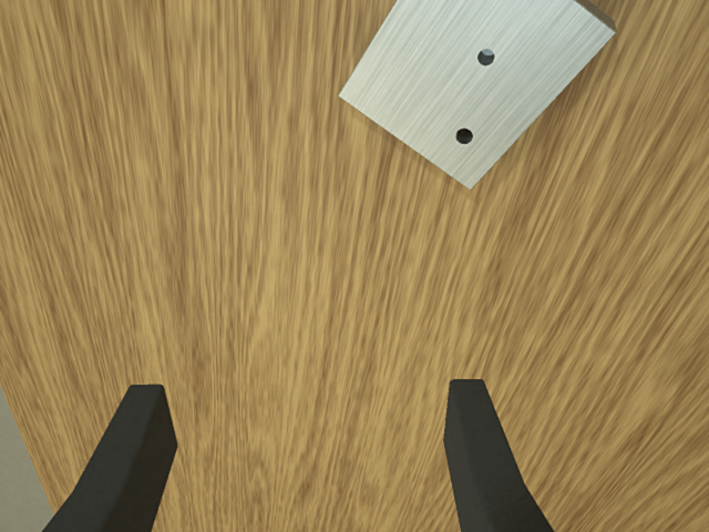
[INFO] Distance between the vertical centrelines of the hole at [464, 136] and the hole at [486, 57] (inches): 1.4
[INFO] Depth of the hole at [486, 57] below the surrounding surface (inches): 0.5
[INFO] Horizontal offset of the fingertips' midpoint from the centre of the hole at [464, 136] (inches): 0.7
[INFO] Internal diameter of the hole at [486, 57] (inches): 0.3
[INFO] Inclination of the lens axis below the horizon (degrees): 49
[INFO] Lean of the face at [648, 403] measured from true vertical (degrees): 90
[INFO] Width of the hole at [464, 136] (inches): 0.3
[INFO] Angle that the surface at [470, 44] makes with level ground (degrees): 0
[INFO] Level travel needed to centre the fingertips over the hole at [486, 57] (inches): 1.8
